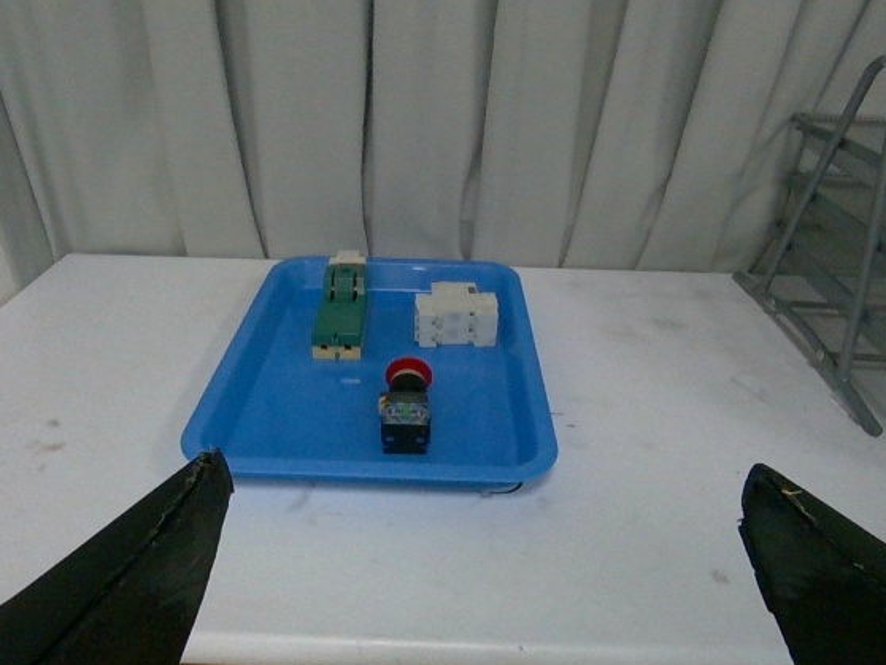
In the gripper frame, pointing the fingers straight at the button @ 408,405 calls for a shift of 16 mm left and 222 mm down.
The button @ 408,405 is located 379 mm from the end effector's fingertips.
